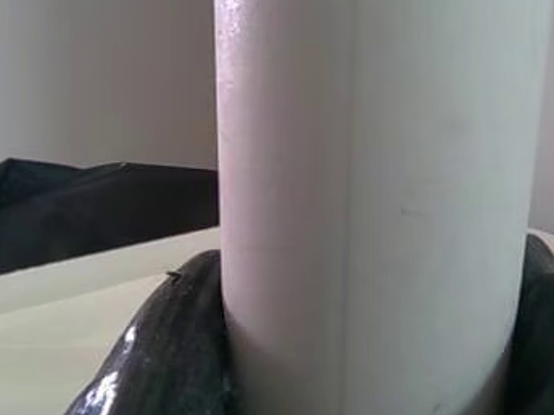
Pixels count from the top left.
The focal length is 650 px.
Measured from the camera, pixel (x=266, y=31) is 6 centimeters away.
Pixel (x=297, y=303) is at a depth of 7 centimeters.
The range from the camera to pixel (x=282, y=229) is 7 centimeters.
In this image, the depth of pixel (x=525, y=53) is roughly 6 centimeters.
The picture puts pixel (x=229, y=119) at a depth of 7 centimeters.
Pixel (x=525, y=53) and pixel (x=297, y=303) sit about 3 centimeters from each other.
The distance from the camera to pixel (x=434, y=195) is 6 centimeters.
